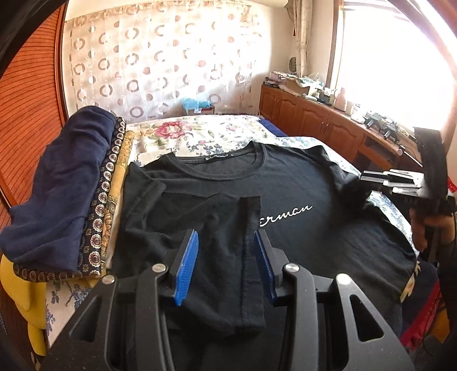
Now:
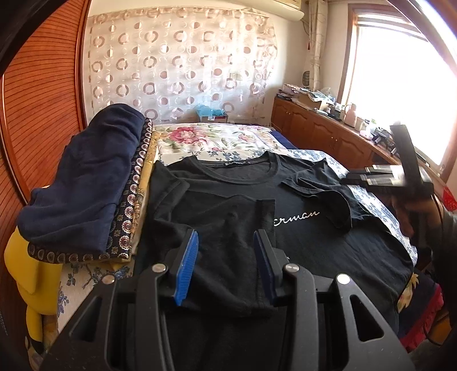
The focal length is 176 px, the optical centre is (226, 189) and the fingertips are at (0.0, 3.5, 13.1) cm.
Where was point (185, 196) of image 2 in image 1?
[161, 199]
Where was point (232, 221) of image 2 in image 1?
[212, 224]
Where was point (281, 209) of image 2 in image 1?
[268, 206]
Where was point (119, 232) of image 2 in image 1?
[88, 248]
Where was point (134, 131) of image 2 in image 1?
[104, 134]
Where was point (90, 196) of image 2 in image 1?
[59, 210]
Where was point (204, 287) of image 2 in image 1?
[184, 304]
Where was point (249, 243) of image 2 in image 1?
[231, 249]
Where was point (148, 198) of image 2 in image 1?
[121, 205]
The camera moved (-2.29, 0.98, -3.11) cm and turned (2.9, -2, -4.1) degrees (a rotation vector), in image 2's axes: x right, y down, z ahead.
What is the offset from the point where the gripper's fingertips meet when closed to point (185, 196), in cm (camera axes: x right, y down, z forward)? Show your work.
Match in image 1: (161, 199)
Lens distortion: too large to triangulate
Depth by eye ≈ 28.8 cm
Right of the camera ≈ -6.9 cm
Down from the camera ≈ 1.1 cm
From the fingertips = (right, down, depth) − fingertips = (-6.9, 1.1, 28.8) − (0.0, 3.5, 13.1) = (-6.9, -2.4, 15.7) cm
Would closing now pinch that exact spot? no
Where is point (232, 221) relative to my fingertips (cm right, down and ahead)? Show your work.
Match in image 1: (212, 224)
Lens distortion: small
With the camera's turn undone = (212, 224) rotated by (-2.9, 2, 4.1) degrees = (215, 232)
Shift in x = 215 − 232 = -17 px
Pixels from centre = 215 − 226 = -11 px
Depth = (focal length × move right − pixels from centre × move ahead) ÷ shift = (176 × (-2.29) − (-11) × (-3.11)) ÷ (-17) = (-403.04 − 34.21) ÷ (-17) = -437.25 ÷ (-17) = 25.7 cm
Right of the camera = (x − centre x) × depth ÷ focal length = (232 − 226) × 25.7 ÷ 176 = 0.9 cm
Down from the camera = (y − centre y) × depth ÷ focal length = (221 − 189) × 25.7 ÷ 176 = 4.7 cm
From the fingertips = (right, down, depth) − fingertips = (0.9, 4.7, 25.7) − (0.0, 3.5, 13.1) = (0.9, 1.2, 12.6) cm
Would closing now pinch that exact spot? no
